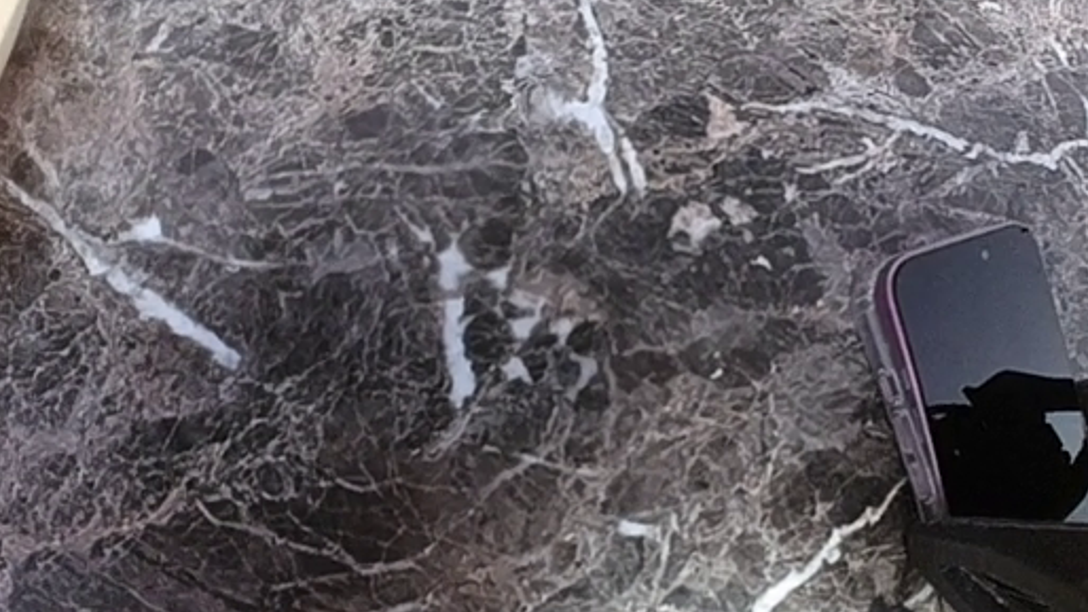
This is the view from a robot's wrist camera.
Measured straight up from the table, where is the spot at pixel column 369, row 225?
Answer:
About 0.0 cm
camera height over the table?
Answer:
About 17.2 cm
